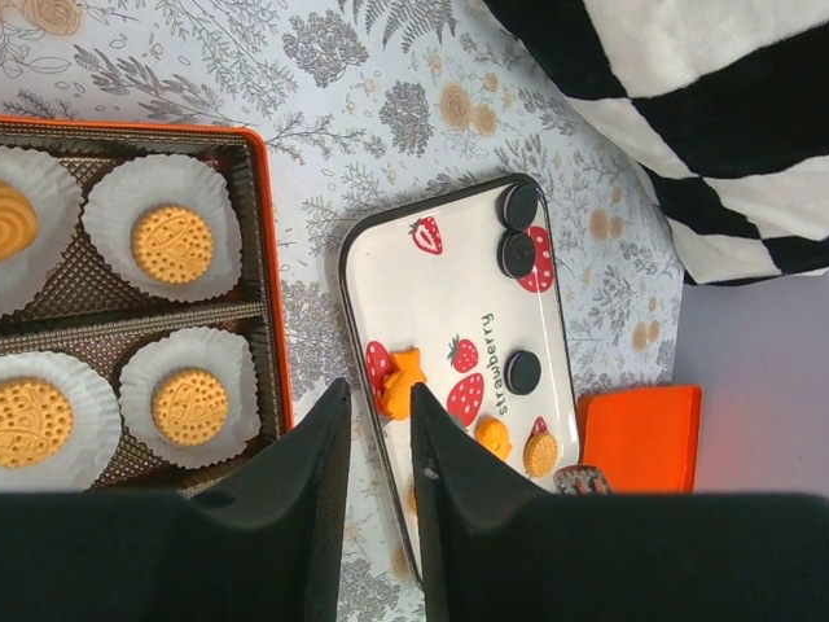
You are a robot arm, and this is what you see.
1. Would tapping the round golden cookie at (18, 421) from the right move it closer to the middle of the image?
no
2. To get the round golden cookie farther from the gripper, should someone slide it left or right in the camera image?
left
